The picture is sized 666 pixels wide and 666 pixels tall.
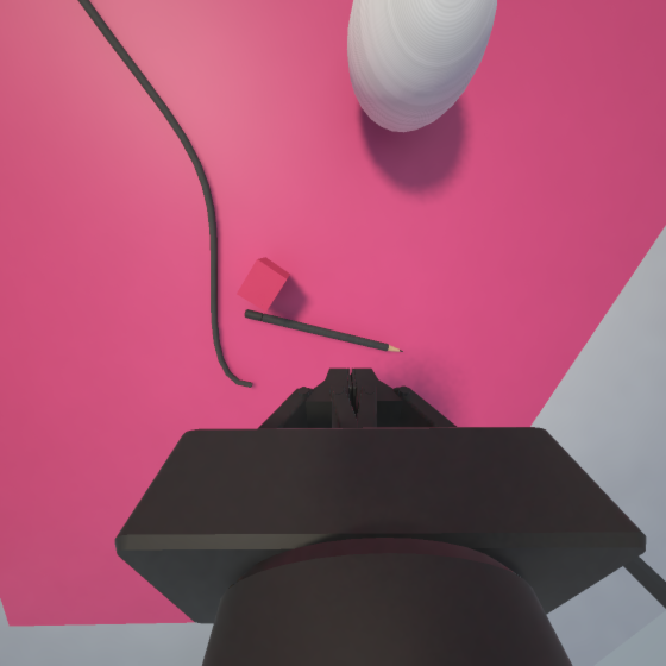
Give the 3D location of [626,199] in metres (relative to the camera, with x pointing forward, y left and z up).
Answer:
(0.185, -0.235, 0.107)

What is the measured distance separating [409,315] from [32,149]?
0.886 ft

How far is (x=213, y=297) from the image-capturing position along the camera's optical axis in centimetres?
17.3

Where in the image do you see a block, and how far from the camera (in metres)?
(263, 283), 0.147 metres

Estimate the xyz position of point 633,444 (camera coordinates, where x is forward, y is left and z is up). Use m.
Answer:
(1.438, -1.869, -0.692)

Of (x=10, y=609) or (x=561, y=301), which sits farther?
(x=10, y=609)

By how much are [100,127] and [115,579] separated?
460 mm

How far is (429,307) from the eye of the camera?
0.20 meters

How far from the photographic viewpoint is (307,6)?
12.9cm

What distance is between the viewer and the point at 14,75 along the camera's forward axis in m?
0.13

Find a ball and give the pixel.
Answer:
[415,56]

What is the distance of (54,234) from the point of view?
15.3 centimetres

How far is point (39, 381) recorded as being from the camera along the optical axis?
186mm

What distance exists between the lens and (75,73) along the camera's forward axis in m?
0.13

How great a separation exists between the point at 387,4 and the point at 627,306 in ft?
5.50

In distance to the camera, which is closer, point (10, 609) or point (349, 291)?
point (349, 291)

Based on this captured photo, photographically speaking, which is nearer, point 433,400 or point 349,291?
point 349,291

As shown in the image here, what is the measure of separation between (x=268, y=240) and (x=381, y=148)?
0.10 m

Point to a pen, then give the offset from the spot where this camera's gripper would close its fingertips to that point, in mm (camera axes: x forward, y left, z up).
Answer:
(318, 331), offset (66, 21, 27)

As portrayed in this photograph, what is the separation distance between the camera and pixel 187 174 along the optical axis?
149 mm
